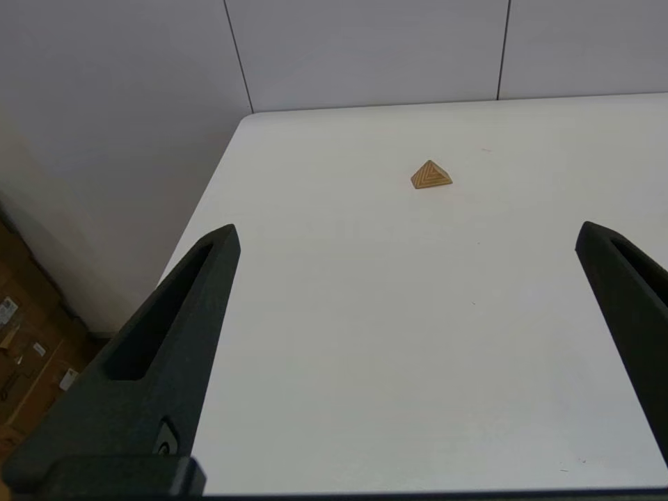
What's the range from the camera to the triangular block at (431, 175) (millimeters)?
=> Around 547 millimeters.
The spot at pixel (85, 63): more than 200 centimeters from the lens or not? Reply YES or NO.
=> NO.
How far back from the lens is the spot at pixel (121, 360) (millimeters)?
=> Around 84 millimeters.
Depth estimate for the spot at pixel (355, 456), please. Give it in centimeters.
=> Around 31.6 centimeters.
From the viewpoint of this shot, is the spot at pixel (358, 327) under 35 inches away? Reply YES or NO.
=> YES.
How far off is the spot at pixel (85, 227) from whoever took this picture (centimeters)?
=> Around 99.6 centimeters.
